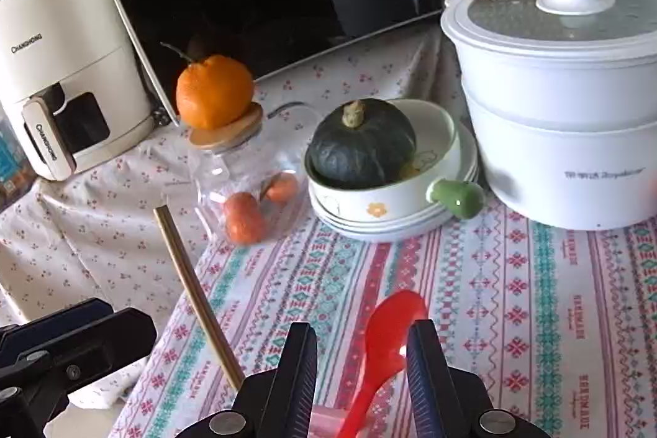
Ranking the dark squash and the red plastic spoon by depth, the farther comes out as the dark squash.
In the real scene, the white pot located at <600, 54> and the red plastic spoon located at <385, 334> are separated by 22.4 cm, point to point.
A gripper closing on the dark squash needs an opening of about 10.2 cm.
